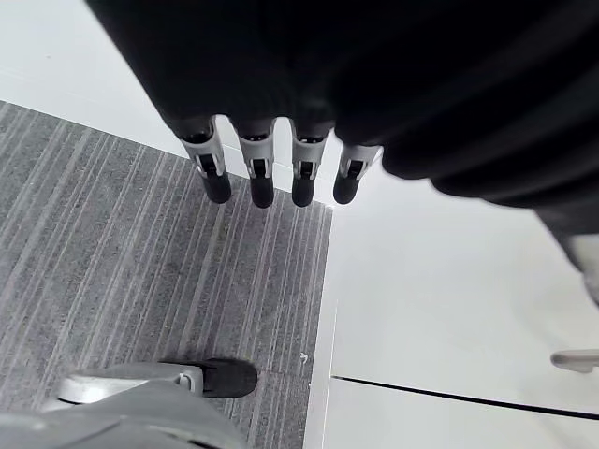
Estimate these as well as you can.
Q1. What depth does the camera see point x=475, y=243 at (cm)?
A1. about 27.9cm

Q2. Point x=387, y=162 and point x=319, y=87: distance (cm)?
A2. about 3.5cm

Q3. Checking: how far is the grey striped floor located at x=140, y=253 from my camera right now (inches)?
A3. about 23.4in

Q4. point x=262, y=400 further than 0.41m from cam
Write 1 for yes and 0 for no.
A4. 1

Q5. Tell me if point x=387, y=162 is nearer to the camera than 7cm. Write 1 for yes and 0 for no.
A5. 0

